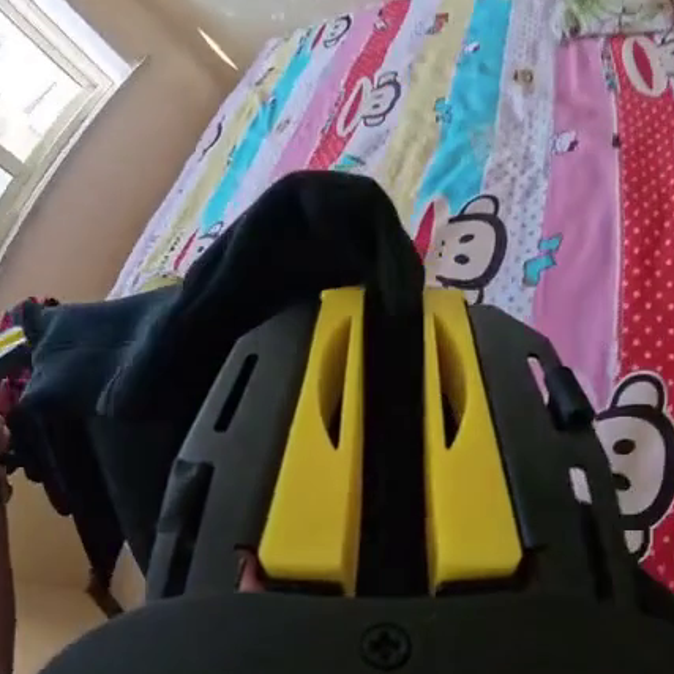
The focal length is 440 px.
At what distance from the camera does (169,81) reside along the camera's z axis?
1528mm

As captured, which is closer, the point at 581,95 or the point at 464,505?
the point at 464,505

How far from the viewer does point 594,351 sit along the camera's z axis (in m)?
0.43

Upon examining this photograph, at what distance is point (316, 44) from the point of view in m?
1.18

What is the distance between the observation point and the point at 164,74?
1.51 meters

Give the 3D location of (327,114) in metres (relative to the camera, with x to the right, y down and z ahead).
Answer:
(-0.032, -0.518, 0.954)

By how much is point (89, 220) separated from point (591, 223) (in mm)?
1570

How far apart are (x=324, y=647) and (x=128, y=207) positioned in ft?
5.72

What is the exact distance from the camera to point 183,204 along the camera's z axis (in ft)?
3.73

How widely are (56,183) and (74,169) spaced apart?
0.283 feet

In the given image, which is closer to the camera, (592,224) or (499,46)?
(592,224)

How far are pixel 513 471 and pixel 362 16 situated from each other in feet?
4.70

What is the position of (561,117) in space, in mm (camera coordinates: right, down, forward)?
(349, -345, 582)

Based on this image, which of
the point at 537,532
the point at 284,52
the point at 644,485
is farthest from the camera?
the point at 284,52

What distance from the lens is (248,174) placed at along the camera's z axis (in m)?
1.02

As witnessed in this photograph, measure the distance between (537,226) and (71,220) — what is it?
1.51 meters

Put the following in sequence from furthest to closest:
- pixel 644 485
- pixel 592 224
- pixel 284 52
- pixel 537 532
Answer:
pixel 284 52 > pixel 592 224 > pixel 644 485 > pixel 537 532

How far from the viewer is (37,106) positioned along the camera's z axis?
4.420 feet

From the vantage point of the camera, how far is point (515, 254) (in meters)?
0.54

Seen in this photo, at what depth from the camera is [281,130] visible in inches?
40.99

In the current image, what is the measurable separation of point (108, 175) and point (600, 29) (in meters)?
1.59

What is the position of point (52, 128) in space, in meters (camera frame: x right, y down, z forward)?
(-1.127, -0.773, 1.412)

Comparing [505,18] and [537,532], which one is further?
[505,18]
